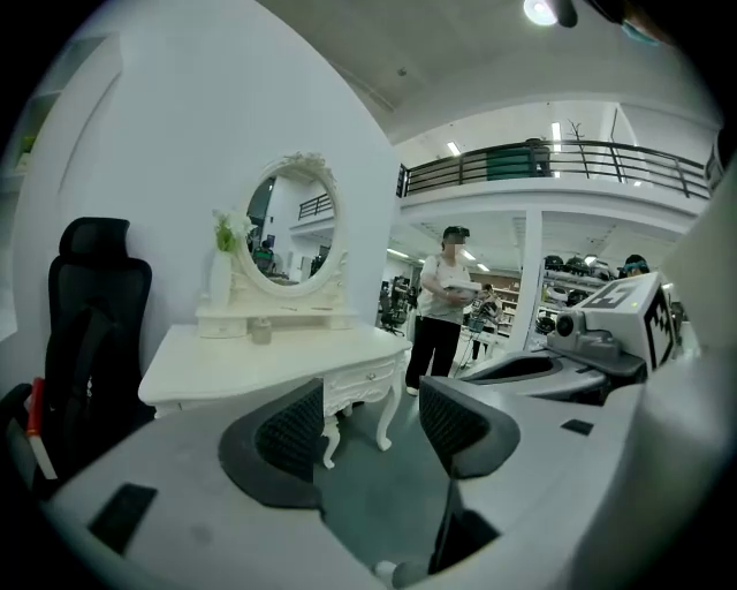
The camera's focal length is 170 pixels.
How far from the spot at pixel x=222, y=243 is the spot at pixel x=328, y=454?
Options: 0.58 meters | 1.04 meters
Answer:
1.04 meters
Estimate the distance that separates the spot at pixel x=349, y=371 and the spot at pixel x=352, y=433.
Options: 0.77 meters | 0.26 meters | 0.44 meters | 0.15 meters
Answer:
0.77 meters
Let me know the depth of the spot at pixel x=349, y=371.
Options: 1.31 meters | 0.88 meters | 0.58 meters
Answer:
0.58 meters
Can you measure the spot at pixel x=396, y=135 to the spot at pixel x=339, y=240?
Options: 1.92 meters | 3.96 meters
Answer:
3.96 meters
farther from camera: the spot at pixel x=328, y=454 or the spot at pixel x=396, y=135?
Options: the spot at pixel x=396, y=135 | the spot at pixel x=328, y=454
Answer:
the spot at pixel x=396, y=135
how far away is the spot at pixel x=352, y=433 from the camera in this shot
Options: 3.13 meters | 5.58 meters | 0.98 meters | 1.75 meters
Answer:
0.98 meters
